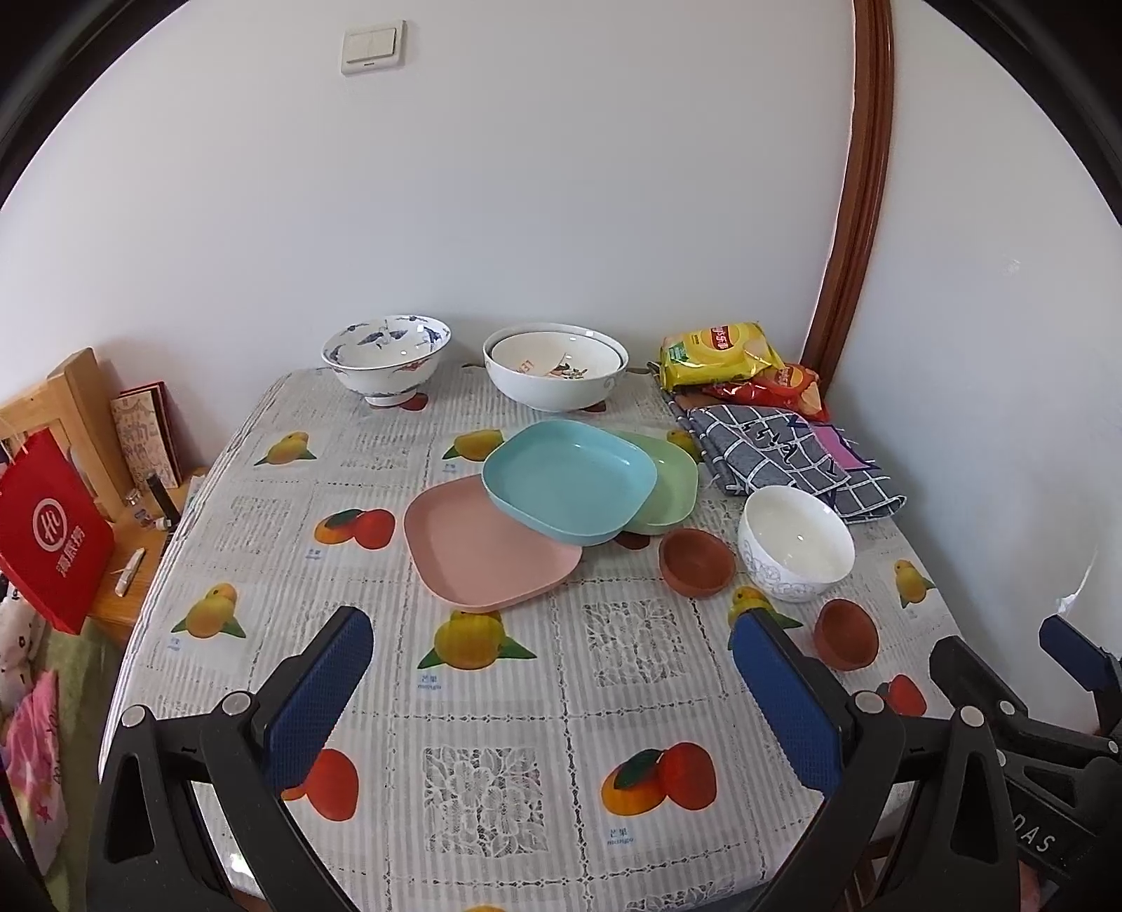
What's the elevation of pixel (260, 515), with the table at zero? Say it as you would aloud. Zero centimetres.
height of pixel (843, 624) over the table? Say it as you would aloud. Two centimetres.
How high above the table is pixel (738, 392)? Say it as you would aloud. Three centimetres.
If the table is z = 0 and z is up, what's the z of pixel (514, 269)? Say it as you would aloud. Fifteen centimetres.
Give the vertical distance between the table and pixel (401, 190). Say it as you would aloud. Twenty-eight centimetres.
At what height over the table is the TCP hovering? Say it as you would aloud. Nineteen centimetres.
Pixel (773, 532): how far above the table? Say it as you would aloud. Three centimetres.
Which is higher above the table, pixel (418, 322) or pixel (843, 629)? Pixel (418, 322).
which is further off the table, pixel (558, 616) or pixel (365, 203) Pixel (365, 203).
